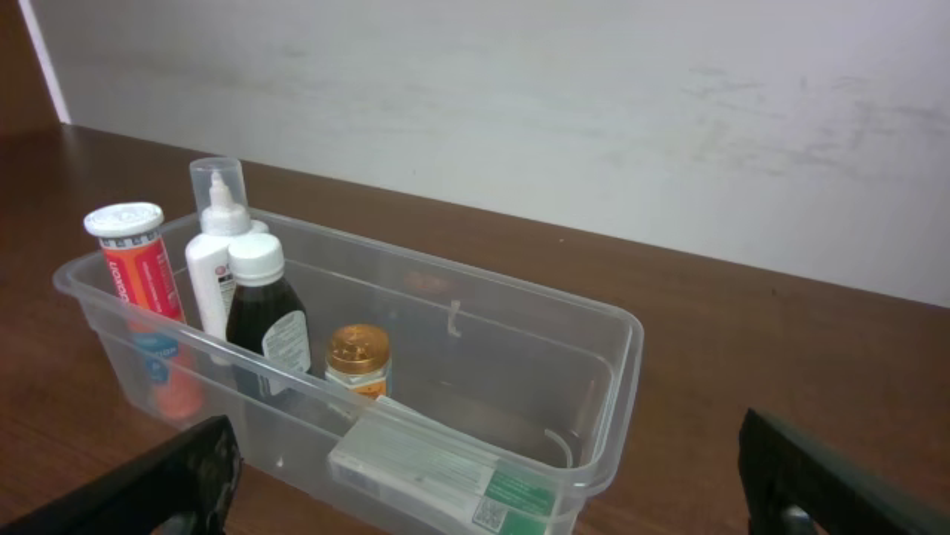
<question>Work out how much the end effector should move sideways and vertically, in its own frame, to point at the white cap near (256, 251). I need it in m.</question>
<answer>left: 0.127 metres, down: 0.038 metres</answer>
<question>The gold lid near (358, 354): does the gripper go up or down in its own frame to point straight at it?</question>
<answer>down</answer>
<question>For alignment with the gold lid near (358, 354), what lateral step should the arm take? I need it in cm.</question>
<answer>left: 7.3 centimetres</answer>
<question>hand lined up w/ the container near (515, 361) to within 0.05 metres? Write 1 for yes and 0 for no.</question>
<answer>0</answer>
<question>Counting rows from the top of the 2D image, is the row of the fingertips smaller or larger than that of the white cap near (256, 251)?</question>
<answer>larger</answer>
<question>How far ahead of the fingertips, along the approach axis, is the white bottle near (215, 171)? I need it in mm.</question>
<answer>228 millimetres</answer>
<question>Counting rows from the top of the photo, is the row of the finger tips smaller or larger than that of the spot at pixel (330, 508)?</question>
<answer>smaller</answer>
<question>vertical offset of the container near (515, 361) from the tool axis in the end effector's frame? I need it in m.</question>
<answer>down: 0.113 metres</answer>
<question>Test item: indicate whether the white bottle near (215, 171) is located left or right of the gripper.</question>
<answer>left</answer>
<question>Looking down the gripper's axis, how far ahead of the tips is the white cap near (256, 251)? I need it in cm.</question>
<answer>18.6 centimetres</answer>
